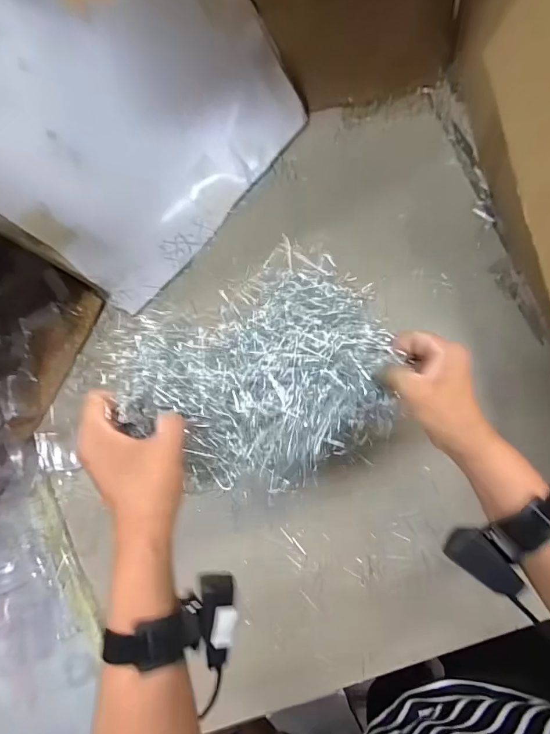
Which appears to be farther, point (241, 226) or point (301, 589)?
point (241, 226)

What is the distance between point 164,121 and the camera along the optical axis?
0.622 meters

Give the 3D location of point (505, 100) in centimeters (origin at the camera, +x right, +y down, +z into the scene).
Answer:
(18.9, -20.3, 37.1)

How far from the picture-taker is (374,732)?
37.7 cm

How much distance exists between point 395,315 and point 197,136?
1.127 ft

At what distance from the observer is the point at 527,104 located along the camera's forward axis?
1.156 ft

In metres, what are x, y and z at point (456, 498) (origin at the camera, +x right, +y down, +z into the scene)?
(0.228, 0.167, 0.480)

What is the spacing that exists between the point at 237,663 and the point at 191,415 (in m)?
0.417

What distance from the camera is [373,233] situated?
622 millimetres

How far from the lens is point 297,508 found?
1.776 ft

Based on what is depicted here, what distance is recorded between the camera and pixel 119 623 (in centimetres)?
27.6

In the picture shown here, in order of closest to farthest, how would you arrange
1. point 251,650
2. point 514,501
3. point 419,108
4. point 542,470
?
point 514,501 < point 542,470 < point 251,650 < point 419,108

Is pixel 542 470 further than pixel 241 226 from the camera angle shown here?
No

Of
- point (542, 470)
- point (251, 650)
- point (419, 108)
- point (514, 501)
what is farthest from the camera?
point (419, 108)

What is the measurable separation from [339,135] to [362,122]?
0.034 m

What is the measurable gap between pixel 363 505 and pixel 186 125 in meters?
0.538

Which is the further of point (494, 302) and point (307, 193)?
point (307, 193)

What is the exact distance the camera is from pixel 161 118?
2.036 feet

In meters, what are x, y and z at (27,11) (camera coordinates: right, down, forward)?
(-0.240, -0.340, 0.549)

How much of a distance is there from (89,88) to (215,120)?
0.468 feet

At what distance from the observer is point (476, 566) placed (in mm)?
307

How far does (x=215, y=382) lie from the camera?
1.169ft

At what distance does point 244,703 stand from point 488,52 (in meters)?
0.759
